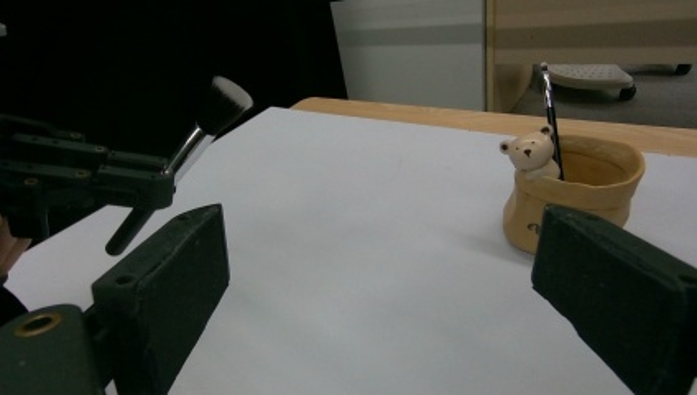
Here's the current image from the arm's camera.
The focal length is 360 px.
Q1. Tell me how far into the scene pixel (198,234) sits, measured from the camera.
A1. Estimated at 3.1 in.

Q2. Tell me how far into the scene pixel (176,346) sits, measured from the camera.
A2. Estimated at 2.7 in.

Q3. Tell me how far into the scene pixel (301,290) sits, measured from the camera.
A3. Estimated at 12.2 in.

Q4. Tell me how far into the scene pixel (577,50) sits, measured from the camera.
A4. Estimated at 49.1 in.

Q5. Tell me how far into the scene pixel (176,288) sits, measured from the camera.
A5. Estimated at 2.7 in.

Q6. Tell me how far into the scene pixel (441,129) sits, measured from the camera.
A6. Estimated at 19.2 in.

